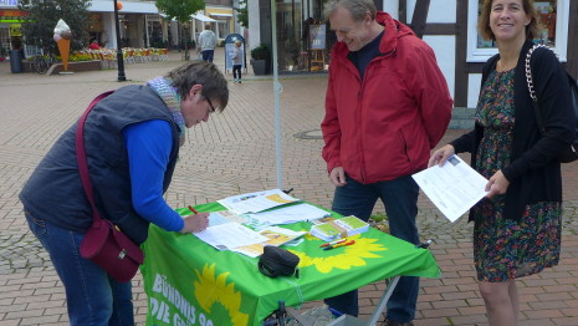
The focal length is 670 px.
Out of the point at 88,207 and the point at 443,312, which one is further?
the point at 443,312

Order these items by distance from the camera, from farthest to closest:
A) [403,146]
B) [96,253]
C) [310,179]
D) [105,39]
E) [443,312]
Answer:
[105,39], [310,179], [443,312], [403,146], [96,253]

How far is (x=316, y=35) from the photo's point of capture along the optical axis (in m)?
22.1

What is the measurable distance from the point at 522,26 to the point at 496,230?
2.88 feet

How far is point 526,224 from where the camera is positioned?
283cm

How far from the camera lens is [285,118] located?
12.4 metres

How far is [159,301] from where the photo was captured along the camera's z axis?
325 centimetres

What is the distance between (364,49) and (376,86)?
215 mm

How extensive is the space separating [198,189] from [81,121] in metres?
4.62

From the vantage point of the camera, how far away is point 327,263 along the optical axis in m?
2.59

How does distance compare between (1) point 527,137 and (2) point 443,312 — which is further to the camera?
(2) point 443,312

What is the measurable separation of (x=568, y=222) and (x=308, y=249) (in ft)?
12.5

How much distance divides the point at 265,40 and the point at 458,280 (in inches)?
755

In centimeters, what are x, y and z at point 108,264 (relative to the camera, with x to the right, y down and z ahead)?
(-72, 41, 274)

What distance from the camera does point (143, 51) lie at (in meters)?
33.8

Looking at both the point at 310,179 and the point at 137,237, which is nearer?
the point at 137,237

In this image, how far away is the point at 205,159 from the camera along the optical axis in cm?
903

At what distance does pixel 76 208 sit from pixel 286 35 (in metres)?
20.0

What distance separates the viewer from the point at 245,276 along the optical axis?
246cm

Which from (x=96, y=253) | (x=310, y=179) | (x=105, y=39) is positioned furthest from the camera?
(x=105, y=39)

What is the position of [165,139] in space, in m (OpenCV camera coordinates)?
(-0.47, -0.09, 2.63)

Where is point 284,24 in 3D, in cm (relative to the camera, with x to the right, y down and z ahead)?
(-14, -446, 2199)

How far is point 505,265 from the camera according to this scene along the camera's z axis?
2854 millimetres
